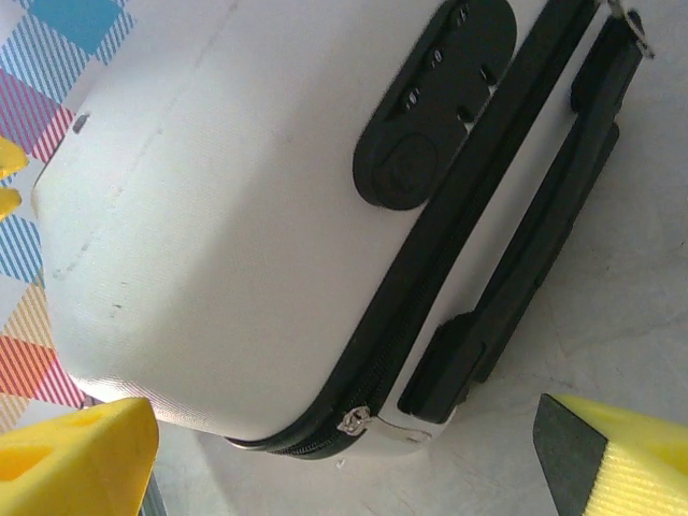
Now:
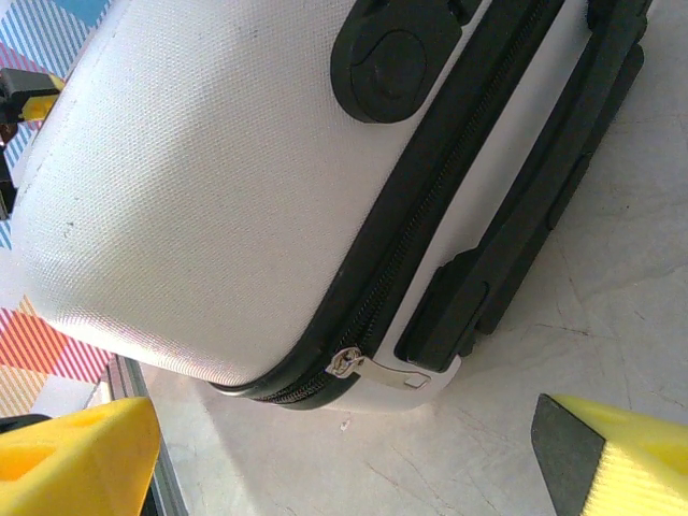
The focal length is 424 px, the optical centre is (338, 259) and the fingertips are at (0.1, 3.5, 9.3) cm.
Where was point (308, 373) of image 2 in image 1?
[320, 430]
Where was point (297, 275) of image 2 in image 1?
[313, 346]
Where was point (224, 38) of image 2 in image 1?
[262, 143]
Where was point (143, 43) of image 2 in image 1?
[187, 142]
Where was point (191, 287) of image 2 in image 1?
[221, 361]
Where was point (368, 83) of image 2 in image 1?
[387, 179]
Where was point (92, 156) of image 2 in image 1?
[140, 245]
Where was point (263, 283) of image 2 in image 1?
[284, 354]
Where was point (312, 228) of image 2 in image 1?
[329, 302]
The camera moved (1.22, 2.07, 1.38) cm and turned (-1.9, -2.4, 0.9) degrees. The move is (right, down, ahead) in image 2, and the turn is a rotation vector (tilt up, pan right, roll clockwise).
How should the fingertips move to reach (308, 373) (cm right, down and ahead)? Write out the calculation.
In image 1: (320, 430)
Lens distortion: small
Corrected for the turn = (320, 430) rotated by (1.9, 2.4, -0.9) degrees = (340, 414)
Parallax in y = 414 - 373 = 41 px
Pixels from centre = 414 - 259 = 155 px
Depth = (focal length · move down - pixels from centre · move ahead) / parallax = (424 · 2.07 - 155 · 1.38) / 41 = (877.68 - 213.9) / 41 = 663.78 / 41 = 16.2 cm
Right of the camera = (x - centre x) · depth / focal length = (308 - 338) · 16.2 / 424 = -1.1 cm
Down from the camera = (y - centre y) · depth / focal length = (373 - 259) · 16.2 / 424 = 4.4 cm
Offset = (right, down, depth) - fingertips = (-1.1, 4.4, 16.2) - (0.1, 3.5, 9.3) = (-1.2, 0.9, 6.9) cm
Between the fingers? no
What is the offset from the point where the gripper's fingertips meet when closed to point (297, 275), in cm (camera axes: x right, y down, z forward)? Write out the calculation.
In image 1: (313, 346)
Lens distortion: small
Corrected for the turn = (313, 346) rotated by (1.9, 2.4, -0.9) degrees = (332, 332)
Parallax in y = 332 - 275 = 57 px
Pixels from centre = 332 - 259 = 73 px
Depth = (focal length · move down - pixels from centre · move ahead) / parallax = (424 · 2.07 - 73 · 1.38) / 57 = (877.68 - 100.74) / 57 = 776.94 / 57 = 13.6 cm
Right of the camera = (x - centre x) · depth / focal length = (297 - 338) · 13.6 / 424 = -1.3 cm
Down from the camera = (y - centre y) · depth / focal length = (275 - 259) · 13.6 / 424 = 0.5 cm
Offset = (right, down, depth) - fingertips = (-1.3, 0.5, 13.6) - (0.1, 3.5, 9.3) = (-1.4, -3.0, 4.3) cm
Between the fingers? no
